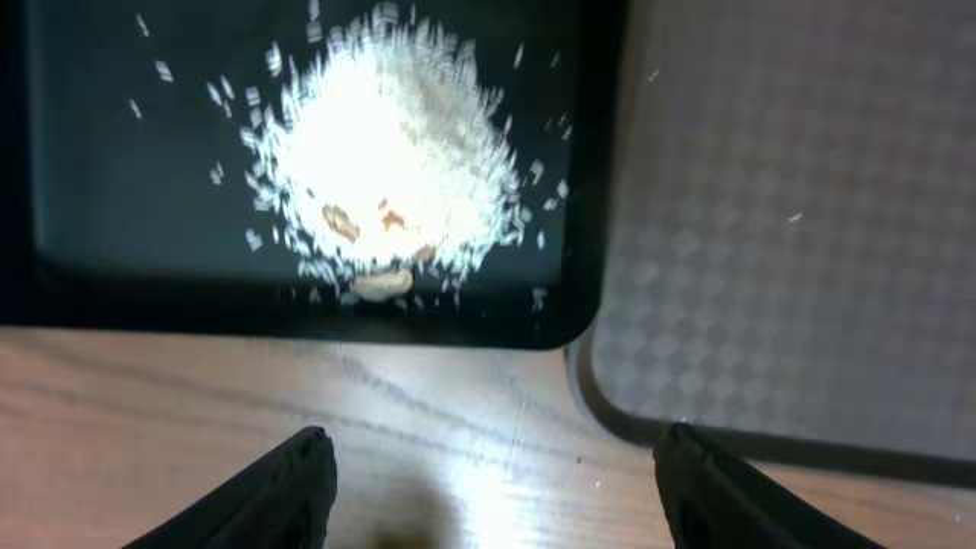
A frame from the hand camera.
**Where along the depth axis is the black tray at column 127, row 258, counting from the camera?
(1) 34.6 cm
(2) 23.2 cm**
2

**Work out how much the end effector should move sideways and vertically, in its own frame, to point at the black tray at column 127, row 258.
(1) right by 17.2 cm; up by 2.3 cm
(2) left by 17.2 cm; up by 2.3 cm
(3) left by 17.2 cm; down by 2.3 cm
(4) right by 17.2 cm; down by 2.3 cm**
3

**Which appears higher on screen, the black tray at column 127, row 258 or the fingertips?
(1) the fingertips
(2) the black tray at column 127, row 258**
2

